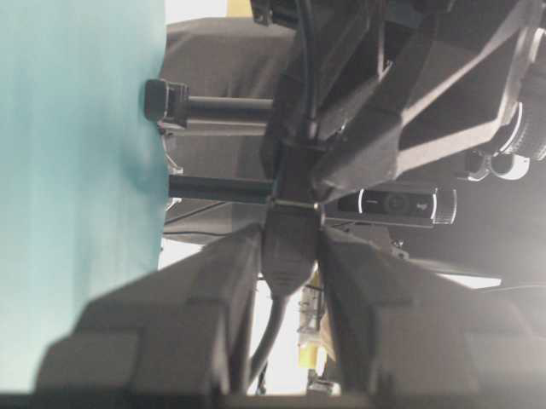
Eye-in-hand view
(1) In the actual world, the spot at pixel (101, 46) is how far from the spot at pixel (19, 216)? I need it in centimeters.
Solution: 14
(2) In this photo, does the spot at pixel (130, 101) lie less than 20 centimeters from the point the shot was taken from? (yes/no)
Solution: No
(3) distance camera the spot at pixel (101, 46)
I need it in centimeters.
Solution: 40
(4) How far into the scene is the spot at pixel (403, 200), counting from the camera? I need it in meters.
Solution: 0.44
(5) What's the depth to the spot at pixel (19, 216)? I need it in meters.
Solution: 0.34
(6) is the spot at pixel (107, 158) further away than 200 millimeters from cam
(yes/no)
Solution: Yes
